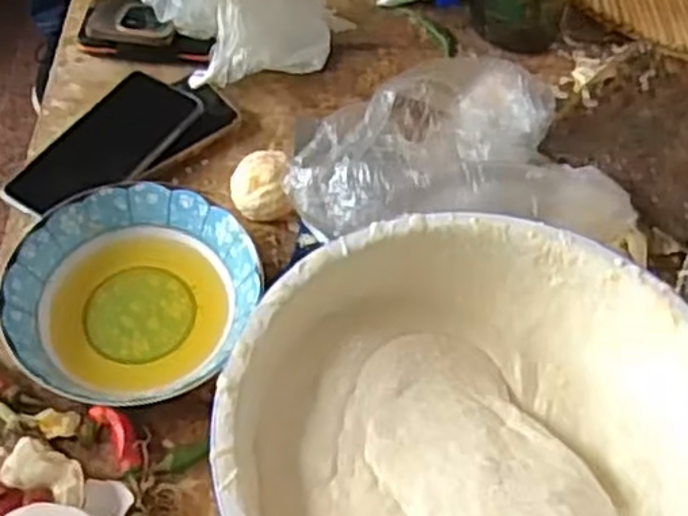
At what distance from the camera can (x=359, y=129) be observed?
2.136ft

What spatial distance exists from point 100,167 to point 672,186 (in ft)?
1.464

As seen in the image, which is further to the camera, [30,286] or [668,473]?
[30,286]

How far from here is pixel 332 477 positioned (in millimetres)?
482

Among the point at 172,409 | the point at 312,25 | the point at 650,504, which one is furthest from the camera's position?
the point at 312,25

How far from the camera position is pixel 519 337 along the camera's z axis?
584 millimetres

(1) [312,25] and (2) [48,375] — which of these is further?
(1) [312,25]

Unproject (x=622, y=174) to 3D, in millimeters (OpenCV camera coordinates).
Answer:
(213, -66, 674)

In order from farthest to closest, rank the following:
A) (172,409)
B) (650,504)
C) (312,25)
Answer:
(312,25)
(172,409)
(650,504)

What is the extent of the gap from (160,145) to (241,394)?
27.9 cm

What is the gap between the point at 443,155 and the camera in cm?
67.1

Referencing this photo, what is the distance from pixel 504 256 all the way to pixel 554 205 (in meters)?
0.109

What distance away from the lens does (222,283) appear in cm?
61.1

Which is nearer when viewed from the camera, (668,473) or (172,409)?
(668,473)

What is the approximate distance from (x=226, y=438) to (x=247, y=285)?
0.503 ft

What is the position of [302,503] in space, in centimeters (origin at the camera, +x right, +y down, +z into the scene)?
(-2.3, 13.0, 47.4)

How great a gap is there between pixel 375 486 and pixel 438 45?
44.9 centimetres

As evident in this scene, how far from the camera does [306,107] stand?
74.0 cm

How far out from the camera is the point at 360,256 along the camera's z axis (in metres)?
0.544

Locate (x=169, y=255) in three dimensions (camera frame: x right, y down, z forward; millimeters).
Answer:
(-128, -2, 629)

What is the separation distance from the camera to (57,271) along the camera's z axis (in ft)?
1.987

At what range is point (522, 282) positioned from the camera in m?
0.573

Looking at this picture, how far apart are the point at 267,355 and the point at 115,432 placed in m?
0.122
